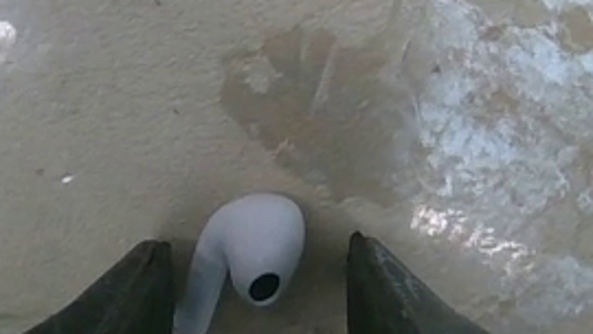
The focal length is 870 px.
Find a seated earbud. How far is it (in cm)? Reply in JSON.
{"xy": [251, 238], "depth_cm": 14.3}
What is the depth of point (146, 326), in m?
0.118
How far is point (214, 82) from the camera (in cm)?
14.2
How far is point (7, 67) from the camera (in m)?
0.141
